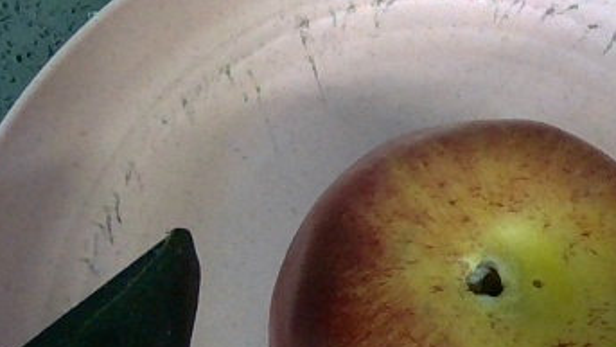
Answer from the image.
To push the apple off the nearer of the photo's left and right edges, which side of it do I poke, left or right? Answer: left
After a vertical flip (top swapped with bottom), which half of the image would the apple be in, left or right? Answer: right
